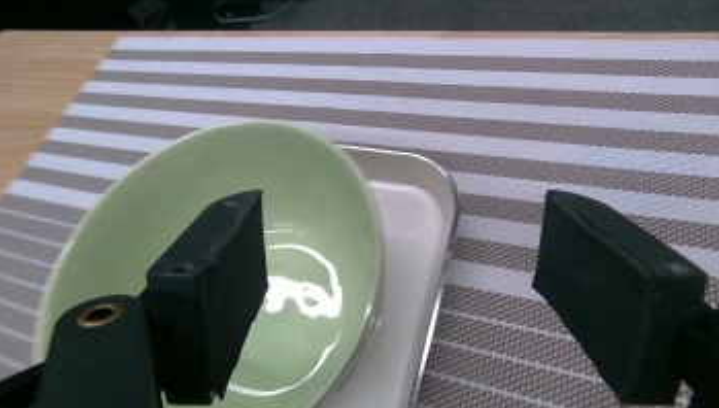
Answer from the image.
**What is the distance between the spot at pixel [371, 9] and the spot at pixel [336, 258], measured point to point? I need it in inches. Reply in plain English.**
The straight-line distance between the spot at pixel [371, 9] and the spot at pixel [336, 258] is 49.0 in.

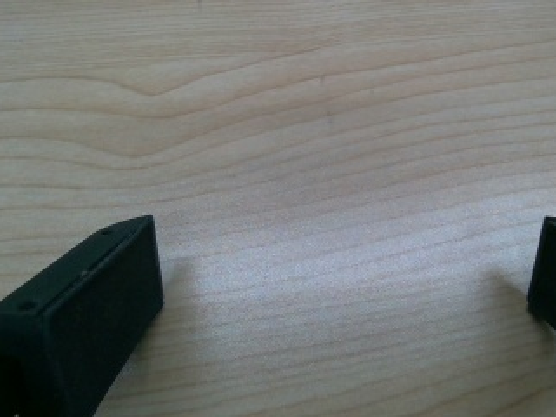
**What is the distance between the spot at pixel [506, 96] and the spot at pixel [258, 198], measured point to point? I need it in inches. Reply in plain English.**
The straight-line distance between the spot at pixel [506, 96] and the spot at pixel [258, 198] is 3.8 in.

